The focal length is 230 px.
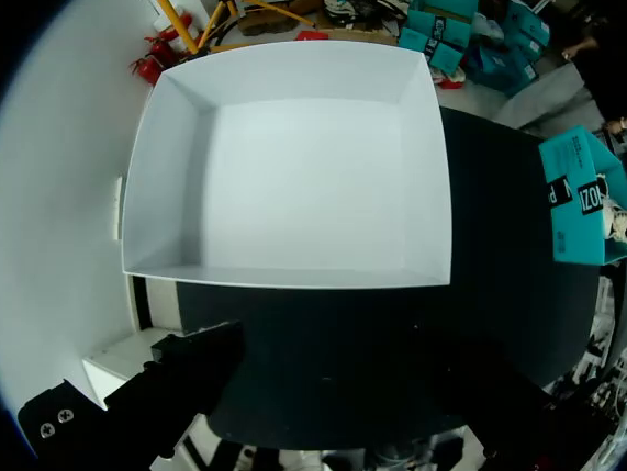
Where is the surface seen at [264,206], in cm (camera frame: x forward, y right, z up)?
(35.4, -7.7, 4.4)

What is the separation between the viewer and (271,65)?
0.881ft

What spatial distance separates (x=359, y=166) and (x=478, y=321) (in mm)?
348

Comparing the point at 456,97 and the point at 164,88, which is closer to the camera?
the point at 164,88

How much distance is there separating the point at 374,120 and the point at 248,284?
320 millimetres

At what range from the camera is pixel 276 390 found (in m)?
0.34

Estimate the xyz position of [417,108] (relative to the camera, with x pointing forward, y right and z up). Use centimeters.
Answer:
(25.7, 13.8, 17.4)

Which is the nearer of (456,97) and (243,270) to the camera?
(243,270)

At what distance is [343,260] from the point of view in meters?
0.34

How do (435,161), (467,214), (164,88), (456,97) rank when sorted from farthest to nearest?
(456,97) → (467,214) → (164,88) → (435,161)

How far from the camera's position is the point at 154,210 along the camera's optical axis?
29.1 centimetres

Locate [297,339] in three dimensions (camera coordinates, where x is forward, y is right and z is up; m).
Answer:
(0.345, -0.028, -0.166)

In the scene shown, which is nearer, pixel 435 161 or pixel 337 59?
pixel 435 161

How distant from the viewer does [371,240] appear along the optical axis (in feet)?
1.12

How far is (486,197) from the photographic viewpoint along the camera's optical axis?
333 millimetres

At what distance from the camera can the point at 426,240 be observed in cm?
25.5

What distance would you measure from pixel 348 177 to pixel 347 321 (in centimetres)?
22.2

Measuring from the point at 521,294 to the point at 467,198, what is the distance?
9.47 inches

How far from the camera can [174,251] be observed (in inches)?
13.44

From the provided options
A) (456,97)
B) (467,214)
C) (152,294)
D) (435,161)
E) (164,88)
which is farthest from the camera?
(152,294)

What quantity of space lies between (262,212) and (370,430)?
460mm

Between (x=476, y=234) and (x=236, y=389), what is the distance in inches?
20.38

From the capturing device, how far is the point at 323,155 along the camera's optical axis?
1.151 ft
